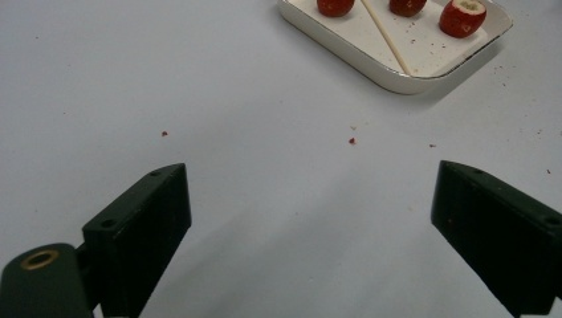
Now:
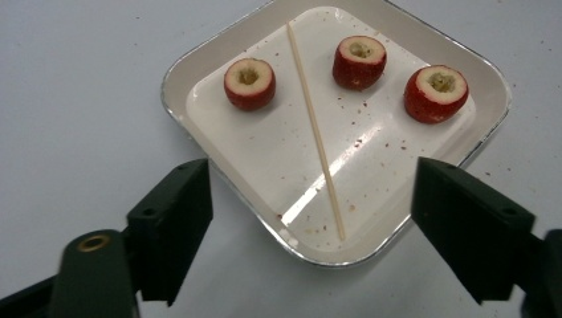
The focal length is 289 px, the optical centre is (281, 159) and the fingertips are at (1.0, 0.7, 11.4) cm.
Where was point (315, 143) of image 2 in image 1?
[382, 37]
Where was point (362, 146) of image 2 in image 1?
[416, 42]
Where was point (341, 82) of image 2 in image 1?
[397, 7]
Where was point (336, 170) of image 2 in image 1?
[400, 49]
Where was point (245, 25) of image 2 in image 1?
out of view
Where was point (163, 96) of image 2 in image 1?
out of view
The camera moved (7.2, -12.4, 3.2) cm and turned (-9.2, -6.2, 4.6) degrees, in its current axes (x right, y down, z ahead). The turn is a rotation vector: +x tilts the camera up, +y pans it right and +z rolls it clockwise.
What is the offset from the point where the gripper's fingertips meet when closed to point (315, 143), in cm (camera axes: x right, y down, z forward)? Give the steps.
Same point in image 1: (382, 37)
Lens distortion: small
With the camera's turn undone = (382, 37) rotated by (9.2, 6.2, -4.6) degrees = (416, -40)
Disparity in y = -40 - 143 = -183 px
Pixels from centre = -40 - 159 = -199 px
Depth = (focal length * move down - pixels from centre * move ahead) / disparity = (289 * (-12.4) - (-199) * 3.2) / (-183) = (-3583.6 - (-636.8)) / (-183) = -2946.8 / (-183) = 16.1 cm
Right of the camera = (x - centre x) * depth / focal length = (315 - 281) * 16.1 / 289 = 1.9 cm
Down from the camera = (y - centre y) * depth / focal length = (143 - 159) * 16.1 / 289 = -0.9 cm
Offset = (right, down, depth) - fingertips = (1.9, -0.9, 16.1) - (1.0, 0.7, 11.4) = (0.9, -1.6, 4.7) cm
Is that point where the fingertips would close? no
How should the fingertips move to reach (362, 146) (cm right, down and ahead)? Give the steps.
Same point in image 1: (416, 42)
Lens distortion: small
With the camera's turn undone = (416, 42) rotated by (9.2, 6.2, -4.6) degrees = (457, -40)
Disparity in y = -40 - 146 = -186 px
Pixels from centre = -40 - 159 = -199 px
Depth = (focal length * move down - pixels from centre * move ahead) / disparity = (289 * (-12.4) - (-199) * 3.2) / (-186) = (-3583.6 - (-636.8)) / (-186) = -2946.8 / (-186) = 15.8 cm
Right of the camera = (x - centre x) * depth / focal length = (362 - 281) * 15.8 / 289 = 4.4 cm
Down from the camera = (y - centre y) * depth / focal length = (146 - 159) * 15.8 / 289 = -0.7 cm
Offset = (right, down, depth) - fingertips = (4.4, -0.7, 15.8) - (1.0, 0.7, 11.4) = (3.4, -1.4, 4.4) cm
Is that point where the fingertips would close? no
